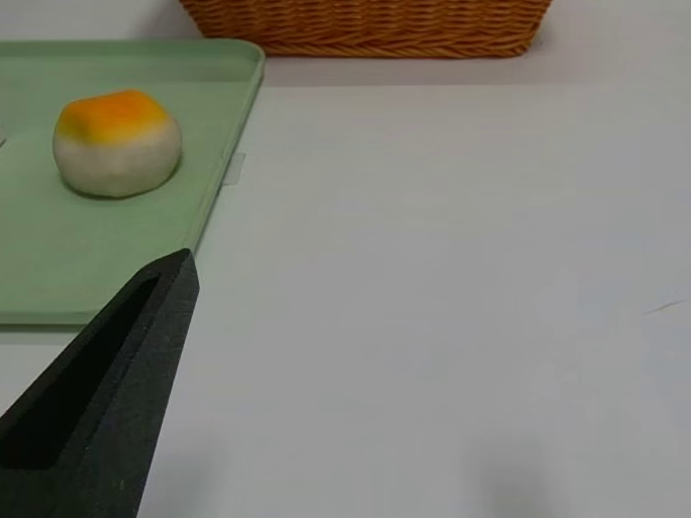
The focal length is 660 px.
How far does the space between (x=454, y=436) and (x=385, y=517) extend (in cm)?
3.8

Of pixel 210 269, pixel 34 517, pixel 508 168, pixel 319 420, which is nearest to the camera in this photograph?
pixel 34 517

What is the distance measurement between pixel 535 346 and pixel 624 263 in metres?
0.07

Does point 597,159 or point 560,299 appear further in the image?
point 597,159

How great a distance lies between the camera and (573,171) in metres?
0.35

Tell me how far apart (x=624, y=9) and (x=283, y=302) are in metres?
0.41

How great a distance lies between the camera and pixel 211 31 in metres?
0.47

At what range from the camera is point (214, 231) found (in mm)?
319

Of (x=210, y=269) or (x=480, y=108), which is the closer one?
(x=210, y=269)

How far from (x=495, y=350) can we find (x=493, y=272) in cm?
4.8

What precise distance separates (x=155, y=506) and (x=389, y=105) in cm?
28.2

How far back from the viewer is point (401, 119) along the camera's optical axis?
0.40 m

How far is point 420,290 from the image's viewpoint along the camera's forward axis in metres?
0.28

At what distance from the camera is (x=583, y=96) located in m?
0.41

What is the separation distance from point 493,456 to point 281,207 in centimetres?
16.9

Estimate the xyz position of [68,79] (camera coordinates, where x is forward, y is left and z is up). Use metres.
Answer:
(0.449, 0.181, 0.117)

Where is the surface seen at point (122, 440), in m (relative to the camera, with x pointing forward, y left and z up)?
(0.087, 0.029, -0.024)

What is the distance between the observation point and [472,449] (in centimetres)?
21.6

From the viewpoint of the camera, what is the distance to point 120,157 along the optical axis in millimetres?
323

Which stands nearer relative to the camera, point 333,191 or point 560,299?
point 560,299

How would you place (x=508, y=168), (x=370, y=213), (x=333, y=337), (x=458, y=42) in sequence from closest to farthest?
(x=333, y=337) < (x=370, y=213) < (x=508, y=168) < (x=458, y=42)

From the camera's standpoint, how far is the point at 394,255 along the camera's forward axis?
11.68 inches

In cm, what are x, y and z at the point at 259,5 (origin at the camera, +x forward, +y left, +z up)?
(44.0, 5.5, 16.4)
